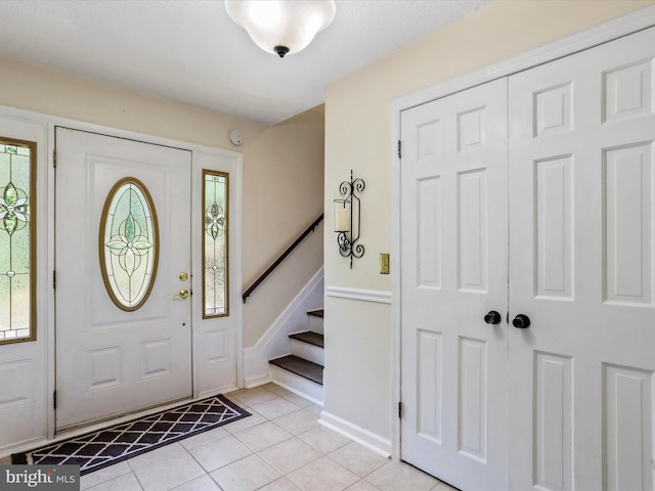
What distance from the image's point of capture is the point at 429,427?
204cm

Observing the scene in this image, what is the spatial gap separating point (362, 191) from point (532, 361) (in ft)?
4.39

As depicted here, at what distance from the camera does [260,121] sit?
3.42m

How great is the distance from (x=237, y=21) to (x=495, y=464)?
2273 mm

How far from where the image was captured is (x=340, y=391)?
2537mm

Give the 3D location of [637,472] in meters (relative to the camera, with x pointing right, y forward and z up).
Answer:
(1.18, 1.40, -0.87)

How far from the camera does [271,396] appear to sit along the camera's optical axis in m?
3.13

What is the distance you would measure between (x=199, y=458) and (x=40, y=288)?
1.49 meters

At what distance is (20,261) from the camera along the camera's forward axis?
231 cm

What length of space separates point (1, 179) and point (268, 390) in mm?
2475

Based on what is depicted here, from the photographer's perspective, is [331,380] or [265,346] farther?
[265,346]

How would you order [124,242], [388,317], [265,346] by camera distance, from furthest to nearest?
[265,346]
[124,242]
[388,317]

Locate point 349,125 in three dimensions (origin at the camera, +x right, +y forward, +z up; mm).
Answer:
(149, 2480, 815)

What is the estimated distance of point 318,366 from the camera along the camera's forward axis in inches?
131

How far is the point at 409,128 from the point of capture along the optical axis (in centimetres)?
212

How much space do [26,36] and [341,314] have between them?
2471 millimetres

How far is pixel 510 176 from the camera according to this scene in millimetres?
1714

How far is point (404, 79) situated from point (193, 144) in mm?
1803

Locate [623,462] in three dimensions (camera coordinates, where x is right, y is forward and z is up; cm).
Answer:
(116, 143, -85)

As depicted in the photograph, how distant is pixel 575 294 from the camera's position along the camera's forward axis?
153 centimetres

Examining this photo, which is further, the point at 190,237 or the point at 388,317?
the point at 190,237

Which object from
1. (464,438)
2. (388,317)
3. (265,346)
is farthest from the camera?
(265,346)

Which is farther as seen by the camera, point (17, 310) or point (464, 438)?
point (17, 310)
